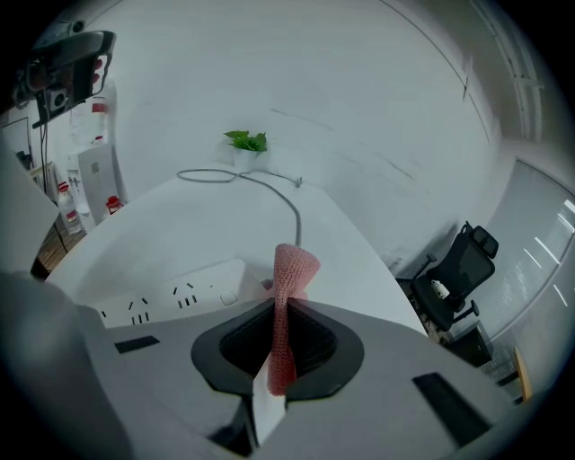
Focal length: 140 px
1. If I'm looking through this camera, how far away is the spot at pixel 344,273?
0.236 m.
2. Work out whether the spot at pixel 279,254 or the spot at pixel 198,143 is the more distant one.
The spot at pixel 198,143.
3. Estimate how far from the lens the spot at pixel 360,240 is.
0.361 m.
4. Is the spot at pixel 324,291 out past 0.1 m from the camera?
Yes.
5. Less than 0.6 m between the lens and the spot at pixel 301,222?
Yes.
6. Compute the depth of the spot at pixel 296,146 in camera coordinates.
0.618 m.
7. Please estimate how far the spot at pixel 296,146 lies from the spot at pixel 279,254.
0.671 m.
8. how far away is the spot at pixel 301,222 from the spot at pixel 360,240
0.182 m.
